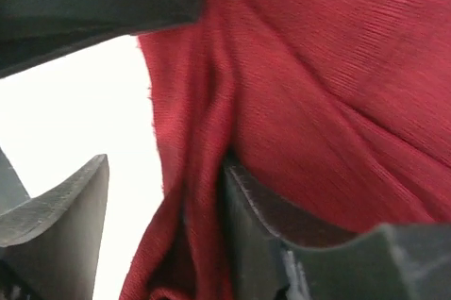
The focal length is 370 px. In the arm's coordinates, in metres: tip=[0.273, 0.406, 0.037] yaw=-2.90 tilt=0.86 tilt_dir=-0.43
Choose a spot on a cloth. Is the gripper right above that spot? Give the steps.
Cloth: pixel (327, 62)
Spot straight below the gripper: (162, 163)
Error right in the picture ~ 0.053 m
Error up in the picture ~ 0.047 m
Picture right, in the arm's axes = (cos(yaw), sin(yaw)) = (cos(-2.90), sin(-2.90)) = (-0.971, -0.239)
Picture up, in the arm's axes = (-sin(yaw), cos(yaw)) = (0.239, -0.971)
Move = error right * picture right + error up * picture up = 0.053 * (-0.971, -0.239) + 0.047 * (0.239, -0.971) = (-0.040, -0.058) m
Goal = tip + move = (0.273, 0.406) + (-0.040, -0.058) = (0.233, 0.348) m
Distance to move = sqrt((-0.040)**2 + (-0.058)**2) = 0.070 m
Lined up (within 0.02 m)? 0.070 >= 0.02, so no
